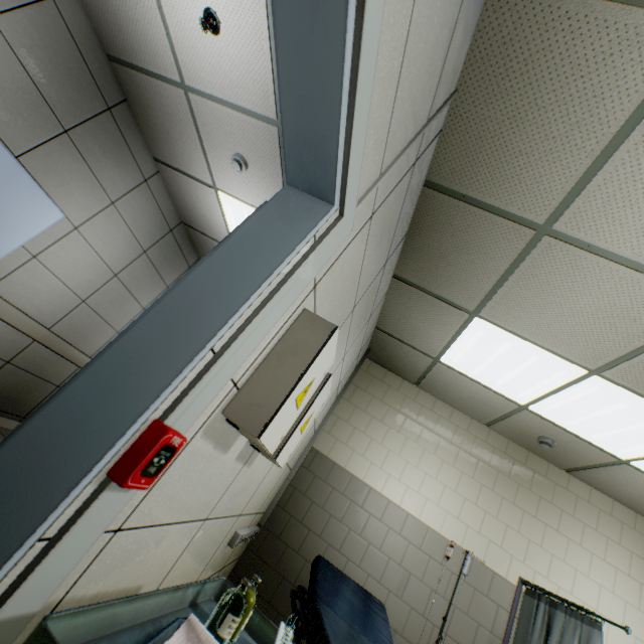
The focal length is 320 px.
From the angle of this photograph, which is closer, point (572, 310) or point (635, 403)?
point (572, 310)

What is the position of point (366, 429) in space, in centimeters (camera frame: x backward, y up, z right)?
(-418, -139, 58)

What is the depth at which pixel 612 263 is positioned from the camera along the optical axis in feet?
6.25

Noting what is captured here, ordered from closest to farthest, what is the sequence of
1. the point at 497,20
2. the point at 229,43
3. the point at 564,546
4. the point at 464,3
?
the point at 464,3
the point at 497,20
the point at 229,43
the point at 564,546

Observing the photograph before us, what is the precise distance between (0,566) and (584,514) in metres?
5.15

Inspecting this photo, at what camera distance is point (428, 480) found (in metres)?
3.89

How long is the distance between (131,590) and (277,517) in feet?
9.15

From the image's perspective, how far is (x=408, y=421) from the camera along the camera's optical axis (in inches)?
167

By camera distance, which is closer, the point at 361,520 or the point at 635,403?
the point at 635,403

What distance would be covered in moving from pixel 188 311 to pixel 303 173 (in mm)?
577

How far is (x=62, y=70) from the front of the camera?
2781 millimetres

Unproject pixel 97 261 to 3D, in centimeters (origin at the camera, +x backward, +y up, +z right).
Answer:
(-389, 73, -271)

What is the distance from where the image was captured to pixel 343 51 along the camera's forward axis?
720 millimetres

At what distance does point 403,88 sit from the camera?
1.09 meters

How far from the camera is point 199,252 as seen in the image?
5176 mm

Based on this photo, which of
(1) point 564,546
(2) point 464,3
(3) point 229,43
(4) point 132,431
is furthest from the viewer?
(1) point 564,546

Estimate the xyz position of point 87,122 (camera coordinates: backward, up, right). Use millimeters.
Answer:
(-3113, 1931, -2272)

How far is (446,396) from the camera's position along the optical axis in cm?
423

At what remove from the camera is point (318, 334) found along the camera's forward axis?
125cm

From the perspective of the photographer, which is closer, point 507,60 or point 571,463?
point 507,60

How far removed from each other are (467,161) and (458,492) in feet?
11.9

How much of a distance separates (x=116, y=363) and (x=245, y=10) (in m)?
2.36

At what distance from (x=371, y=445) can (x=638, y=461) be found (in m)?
2.61
